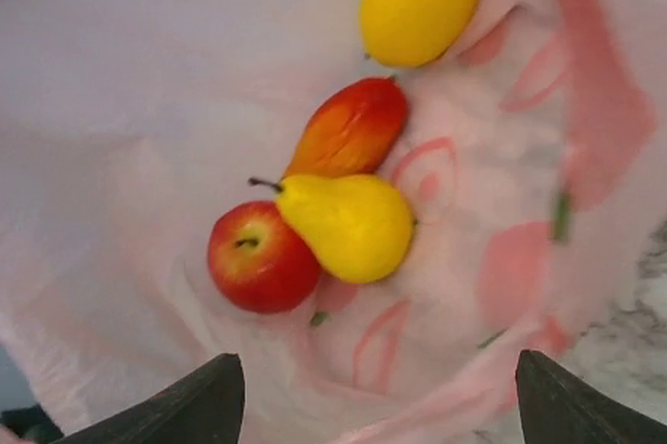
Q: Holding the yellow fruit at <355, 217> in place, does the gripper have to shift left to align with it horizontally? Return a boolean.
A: true
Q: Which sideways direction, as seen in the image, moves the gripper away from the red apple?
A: right
